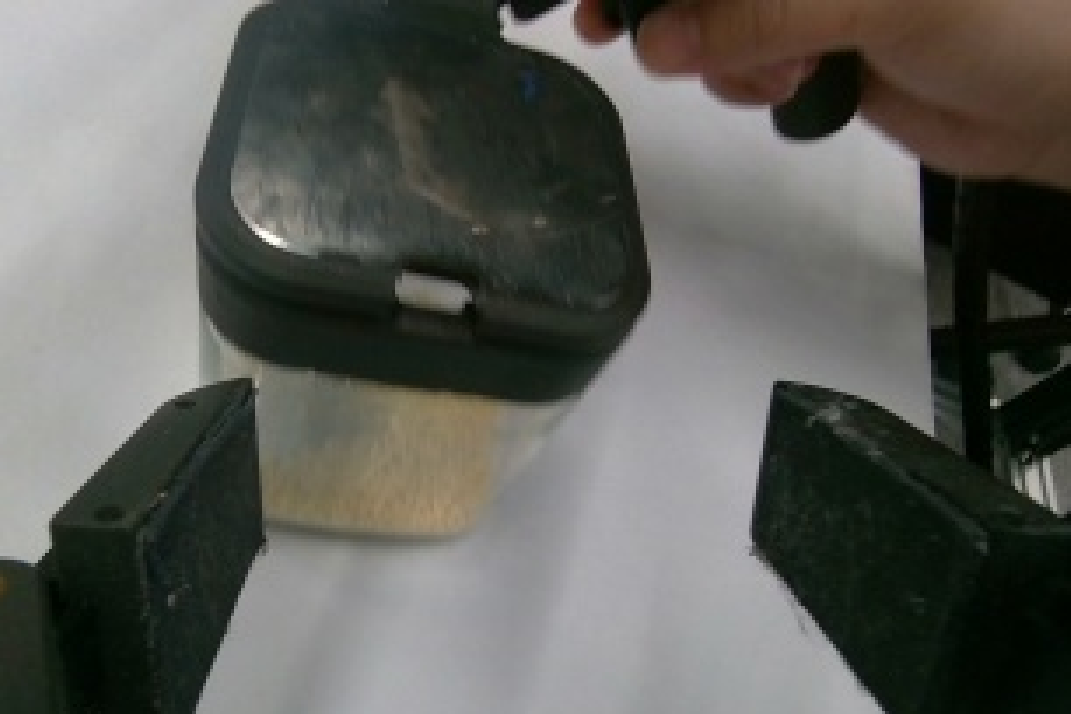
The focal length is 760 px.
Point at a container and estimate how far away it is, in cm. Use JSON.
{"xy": [425, 274], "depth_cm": 12.0}
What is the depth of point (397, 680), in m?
0.168
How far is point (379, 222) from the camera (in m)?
0.122
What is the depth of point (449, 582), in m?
0.183
